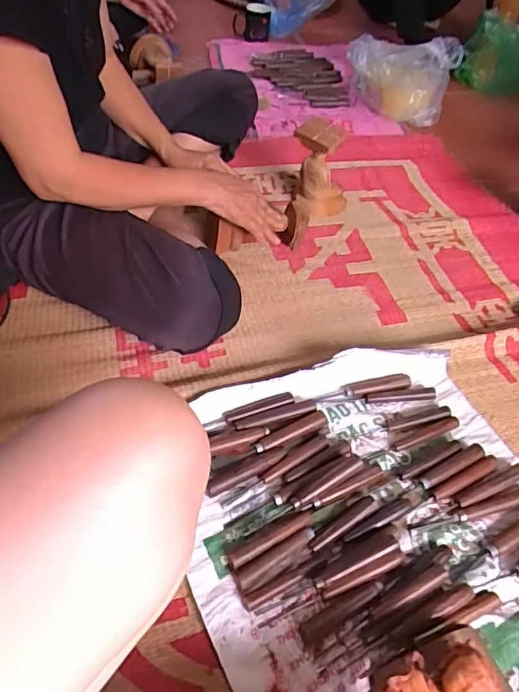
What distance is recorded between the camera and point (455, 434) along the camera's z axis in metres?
0.73

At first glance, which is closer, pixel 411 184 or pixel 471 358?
pixel 471 358

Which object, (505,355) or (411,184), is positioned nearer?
(505,355)

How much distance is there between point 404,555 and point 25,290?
701mm

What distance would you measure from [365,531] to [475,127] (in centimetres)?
130.6

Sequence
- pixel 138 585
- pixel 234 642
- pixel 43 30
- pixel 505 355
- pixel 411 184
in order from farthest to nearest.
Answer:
pixel 411 184 → pixel 505 355 → pixel 43 30 → pixel 234 642 → pixel 138 585

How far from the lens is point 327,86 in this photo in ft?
5.02

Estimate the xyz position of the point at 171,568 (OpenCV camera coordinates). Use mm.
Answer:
(-55, 139, 316)

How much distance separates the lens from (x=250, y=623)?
556mm

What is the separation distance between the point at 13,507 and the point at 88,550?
0.162 feet

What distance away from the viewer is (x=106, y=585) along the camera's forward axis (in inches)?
11.57

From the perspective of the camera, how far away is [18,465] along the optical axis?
297 millimetres

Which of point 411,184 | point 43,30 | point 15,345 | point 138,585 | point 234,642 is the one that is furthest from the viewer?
point 411,184

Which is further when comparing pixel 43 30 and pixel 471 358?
pixel 471 358

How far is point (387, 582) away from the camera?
1.930ft

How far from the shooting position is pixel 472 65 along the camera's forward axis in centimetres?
158.0

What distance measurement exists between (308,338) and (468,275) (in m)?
0.38

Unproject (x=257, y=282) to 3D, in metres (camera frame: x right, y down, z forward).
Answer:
(-0.003, -0.117, 0.936)

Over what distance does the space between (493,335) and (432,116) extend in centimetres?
81.9

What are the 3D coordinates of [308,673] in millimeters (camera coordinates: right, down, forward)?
(51, 343, 529)

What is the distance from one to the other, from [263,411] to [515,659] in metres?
0.41

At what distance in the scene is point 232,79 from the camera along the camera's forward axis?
1.04 metres

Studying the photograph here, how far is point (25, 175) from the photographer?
0.68 metres
